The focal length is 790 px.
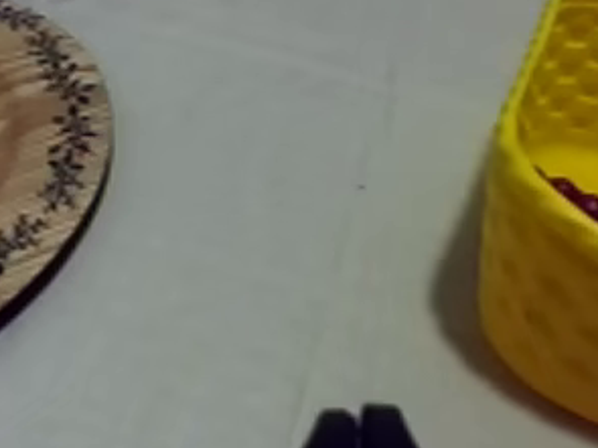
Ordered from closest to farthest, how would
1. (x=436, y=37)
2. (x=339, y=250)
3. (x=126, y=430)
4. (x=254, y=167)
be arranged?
(x=126, y=430) < (x=339, y=250) < (x=254, y=167) < (x=436, y=37)

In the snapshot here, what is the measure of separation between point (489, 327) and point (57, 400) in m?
0.18

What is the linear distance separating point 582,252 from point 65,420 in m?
0.20

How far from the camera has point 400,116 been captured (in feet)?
1.45

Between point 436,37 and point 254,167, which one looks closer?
point 254,167

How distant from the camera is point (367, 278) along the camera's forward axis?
352 millimetres

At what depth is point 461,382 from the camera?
1.048 feet

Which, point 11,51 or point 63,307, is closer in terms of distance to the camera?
point 63,307

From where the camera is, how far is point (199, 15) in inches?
19.12

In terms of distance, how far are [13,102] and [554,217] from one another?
11.13 inches

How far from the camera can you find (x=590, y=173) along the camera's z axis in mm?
432

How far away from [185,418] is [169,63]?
0.23m

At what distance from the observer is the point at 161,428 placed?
0.28 metres

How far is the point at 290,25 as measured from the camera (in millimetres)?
491

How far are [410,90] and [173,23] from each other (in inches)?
5.98

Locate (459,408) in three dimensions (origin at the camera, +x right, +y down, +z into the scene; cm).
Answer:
(6.4, 7.5, 31.0)

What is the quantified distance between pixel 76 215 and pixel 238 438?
4.87 inches

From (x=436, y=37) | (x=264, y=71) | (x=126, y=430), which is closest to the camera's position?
(x=126, y=430)

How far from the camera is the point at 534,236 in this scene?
0.26 meters

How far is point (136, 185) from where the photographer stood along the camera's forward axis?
0.37 metres

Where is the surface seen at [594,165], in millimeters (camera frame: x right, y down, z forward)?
(171, -35, 435)

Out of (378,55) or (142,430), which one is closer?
(142,430)

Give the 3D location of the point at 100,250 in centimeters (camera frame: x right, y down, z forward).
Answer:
(-8.8, 1.1, 34.1)
